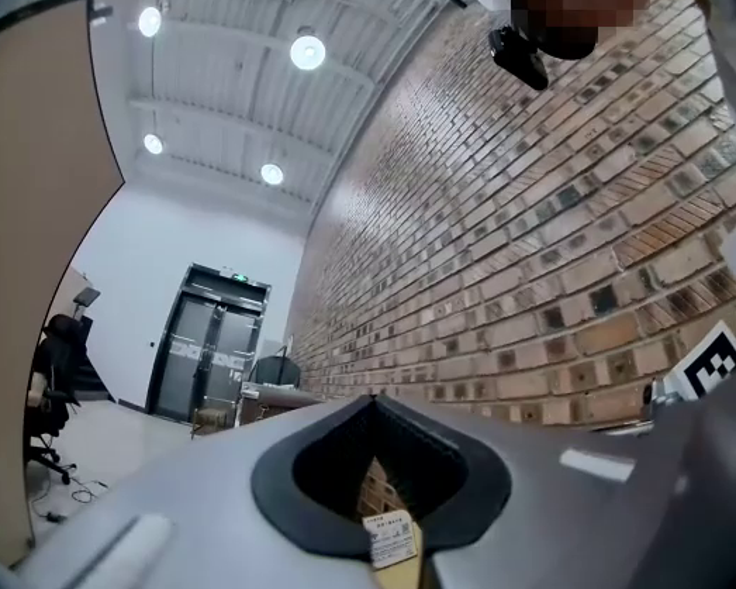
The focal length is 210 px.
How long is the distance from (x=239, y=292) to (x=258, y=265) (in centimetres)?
77.0

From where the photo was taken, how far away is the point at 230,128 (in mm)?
3598

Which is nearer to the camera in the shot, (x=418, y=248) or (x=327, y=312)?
(x=418, y=248)

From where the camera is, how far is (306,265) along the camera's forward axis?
159.72 inches

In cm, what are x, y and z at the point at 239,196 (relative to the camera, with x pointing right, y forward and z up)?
(-340.8, 486.7, 261.6)

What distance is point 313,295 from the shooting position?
2.535 m

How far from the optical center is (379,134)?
202.7 cm

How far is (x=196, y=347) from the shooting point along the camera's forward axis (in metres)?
3.494

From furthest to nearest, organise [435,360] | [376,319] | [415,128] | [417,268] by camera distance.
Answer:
[415,128]
[376,319]
[417,268]
[435,360]

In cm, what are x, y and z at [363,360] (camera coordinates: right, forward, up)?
(-2.0, 98.1, -31.2)

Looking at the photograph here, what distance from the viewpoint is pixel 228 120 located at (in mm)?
3313

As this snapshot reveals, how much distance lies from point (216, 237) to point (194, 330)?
86.29 inches

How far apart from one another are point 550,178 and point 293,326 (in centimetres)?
355.3

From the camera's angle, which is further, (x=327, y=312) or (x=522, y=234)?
(x=327, y=312)

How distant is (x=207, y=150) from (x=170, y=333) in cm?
445.8

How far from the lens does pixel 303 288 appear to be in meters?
3.531

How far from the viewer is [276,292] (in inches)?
184.85

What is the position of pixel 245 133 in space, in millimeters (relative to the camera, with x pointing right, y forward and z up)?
(-2791, 3757, 3692)

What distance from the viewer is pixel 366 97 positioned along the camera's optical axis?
123.54 inches

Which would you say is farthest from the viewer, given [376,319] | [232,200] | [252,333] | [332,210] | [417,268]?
[232,200]

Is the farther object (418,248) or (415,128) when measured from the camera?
(415,128)

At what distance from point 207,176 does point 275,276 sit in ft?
11.482

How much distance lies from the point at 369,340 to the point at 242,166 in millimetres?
6054
